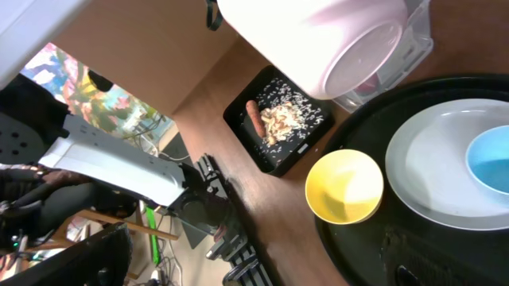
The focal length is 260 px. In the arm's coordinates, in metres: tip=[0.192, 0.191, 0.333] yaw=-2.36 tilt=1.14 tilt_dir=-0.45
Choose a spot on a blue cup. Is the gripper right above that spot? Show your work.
Blue cup: at (488, 148)
Where the gripper would land: below the picture
Error right in the picture ~ 0.133 m
Error up in the picture ~ 0.133 m
Picture right, in the arm's axes = (cos(yaw), sin(yaw)) = (cos(-2.36), sin(-2.36)) = (-0.710, -0.704)
Picture up, in the arm's axes = (-sin(yaw), cos(yaw)) = (0.704, -0.710)
Move = error right * picture right + error up * picture up = 0.133 * (-0.710, -0.704) + 0.133 * (0.704, -0.710) = (-0.001, -0.188) m
New position = tip + move = (0.192, 0.191) + (-0.001, -0.188) = (0.191, 0.003) m
Length of the move = sqrt((-0.001)**2 + (-0.188)**2) = 0.188 m
Lined up (within 0.02 m)? 0.188 >= 0.02, so no
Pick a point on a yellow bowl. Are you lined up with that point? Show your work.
Yellow bowl: at (345, 178)
Where the gripper would land: below the picture
Error right in the picture ~ -0.045 m
Error up in the picture ~ 0.176 m
Picture right, in the arm's axes = (cos(yaw), sin(yaw)) = (cos(-2.36), sin(-2.36)) = (-0.710, -0.704)
Picture up, in the arm's axes = (-sin(yaw), cos(yaw)) = (0.704, -0.710)
Move = error right * picture right + error up * picture up = -0.045 * (-0.710, -0.704) + 0.176 * (0.704, -0.710) = (0.156, -0.093) m
New position = tip + move = (0.192, 0.191) + (0.156, -0.093) = (0.348, 0.098) m
Length of the move = sqrt(0.156**2 + (-0.093)**2) = 0.182 m
Lined up (within 0.02 m)? 0.182 >= 0.02, so no
